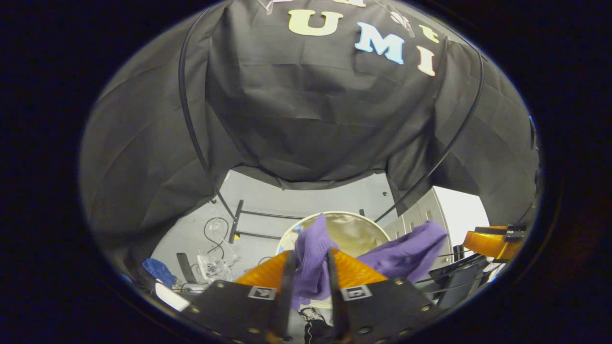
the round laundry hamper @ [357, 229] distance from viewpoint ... 19.2 inches.
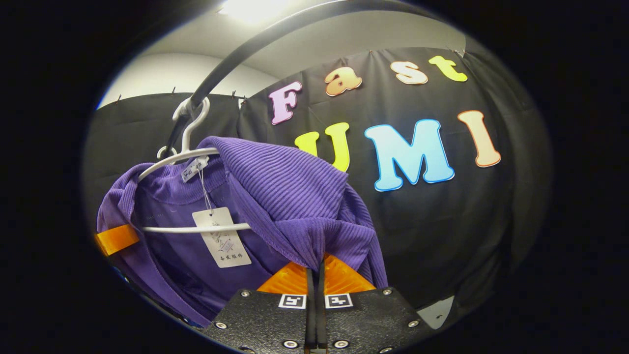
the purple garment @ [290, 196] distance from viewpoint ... 4.9 inches.
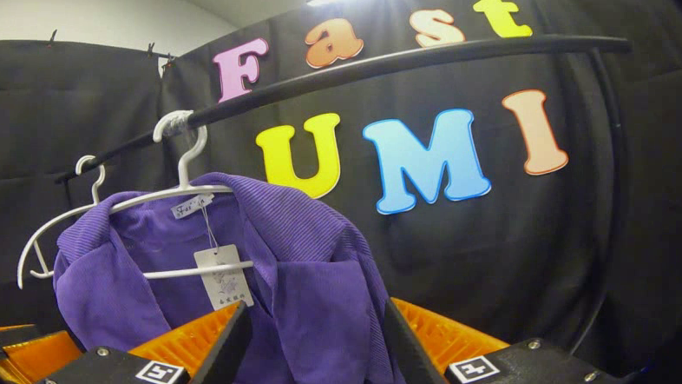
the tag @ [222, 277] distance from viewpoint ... 11.4 inches.
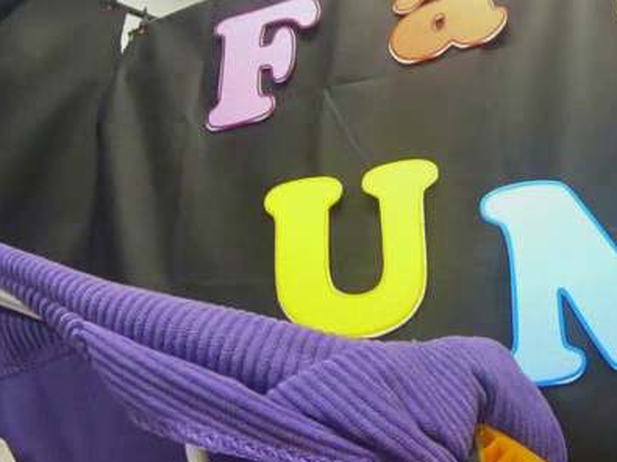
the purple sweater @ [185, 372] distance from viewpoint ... 4.5 inches.
